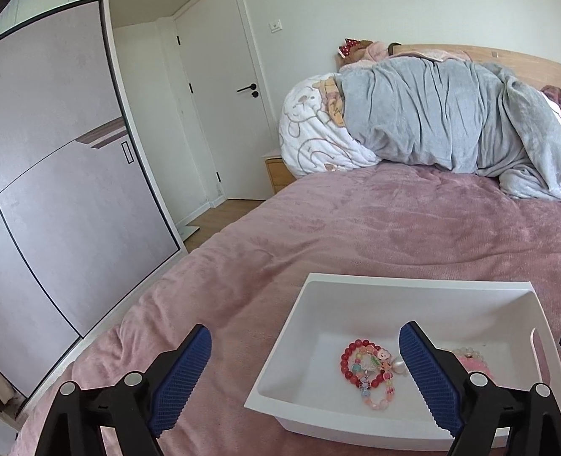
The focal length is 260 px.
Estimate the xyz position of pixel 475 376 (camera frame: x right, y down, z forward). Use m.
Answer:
(0.063, 0.047, 0.056)

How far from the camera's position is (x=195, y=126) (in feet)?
7.530

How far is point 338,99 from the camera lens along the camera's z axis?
801 millimetres

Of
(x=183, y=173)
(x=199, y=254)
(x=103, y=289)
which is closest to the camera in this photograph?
(x=199, y=254)

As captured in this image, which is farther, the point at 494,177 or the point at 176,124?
the point at 176,124

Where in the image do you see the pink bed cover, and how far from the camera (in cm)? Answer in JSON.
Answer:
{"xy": [343, 226], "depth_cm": 56.5}

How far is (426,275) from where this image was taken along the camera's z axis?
0.385 meters

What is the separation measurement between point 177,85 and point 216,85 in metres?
0.460

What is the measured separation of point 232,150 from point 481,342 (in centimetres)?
230.9

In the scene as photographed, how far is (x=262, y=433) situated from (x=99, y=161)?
1.544 meters

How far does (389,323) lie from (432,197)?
475 millimetres

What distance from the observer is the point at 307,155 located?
0.893 meters

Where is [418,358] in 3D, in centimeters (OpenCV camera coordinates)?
(5.4, 5.1, 8.3)

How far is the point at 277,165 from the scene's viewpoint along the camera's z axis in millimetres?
1505

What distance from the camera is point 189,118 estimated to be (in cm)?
222.8

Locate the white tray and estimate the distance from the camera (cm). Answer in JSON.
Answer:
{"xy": [423, 282], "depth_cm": 25.5}

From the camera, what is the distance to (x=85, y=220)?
3.807ft

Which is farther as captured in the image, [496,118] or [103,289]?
[103,289]

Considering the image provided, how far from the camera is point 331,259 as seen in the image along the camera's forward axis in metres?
0.475
